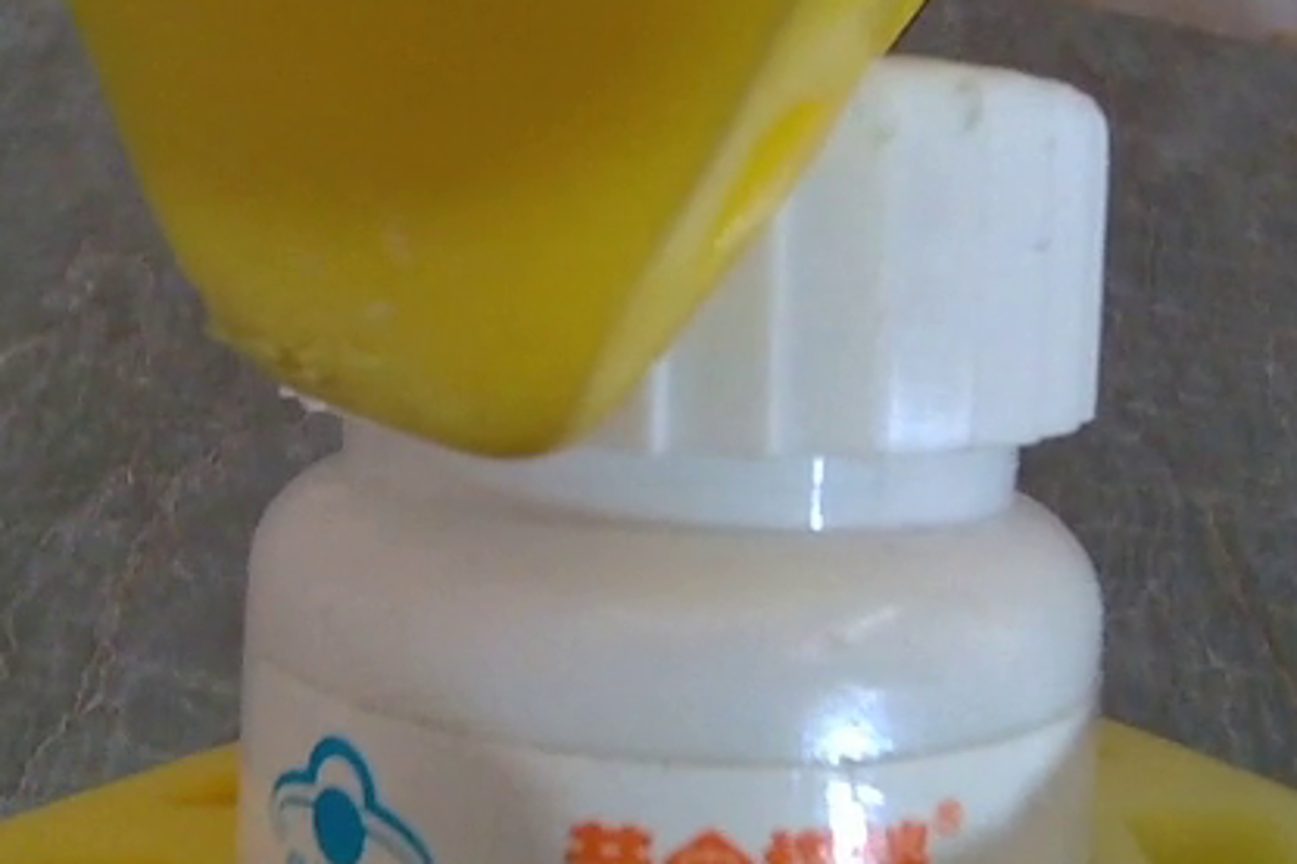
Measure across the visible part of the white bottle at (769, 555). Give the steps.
Physical span ≈ 4.3 cm
Opposite edges: (255, 549), (1085, 560)
Apparent span = √((1085 - 255)² + (560 - 549)²) = 830 px
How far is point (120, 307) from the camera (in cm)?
31.3
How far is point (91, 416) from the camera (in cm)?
28.1
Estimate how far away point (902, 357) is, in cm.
5.5
